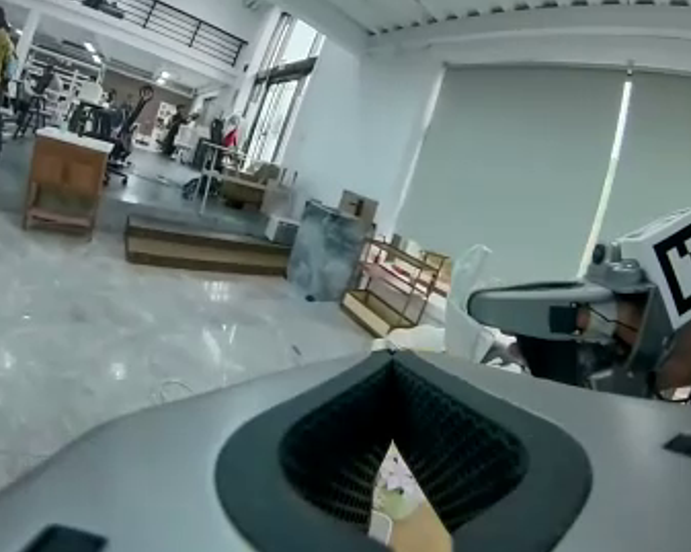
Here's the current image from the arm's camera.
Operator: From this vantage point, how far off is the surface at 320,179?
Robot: 12.3 feet
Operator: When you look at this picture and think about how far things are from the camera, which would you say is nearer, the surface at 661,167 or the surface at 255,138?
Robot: the surface at 661,167
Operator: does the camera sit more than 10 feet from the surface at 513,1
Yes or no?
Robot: no
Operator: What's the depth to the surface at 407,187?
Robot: 9.9 feet
